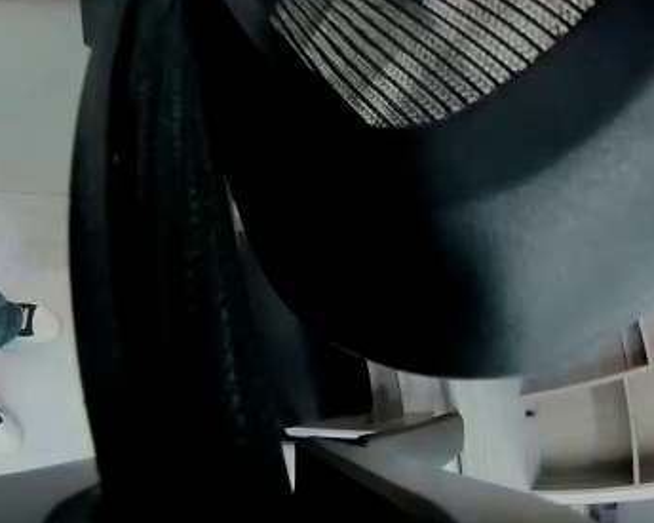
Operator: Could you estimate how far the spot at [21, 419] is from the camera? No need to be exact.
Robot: ~488 mm
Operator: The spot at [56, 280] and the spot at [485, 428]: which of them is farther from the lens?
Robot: The spot at [56, 280]
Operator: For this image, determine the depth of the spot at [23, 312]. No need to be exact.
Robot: ~595 mm
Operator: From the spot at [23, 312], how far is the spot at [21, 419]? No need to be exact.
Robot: ~355 mm
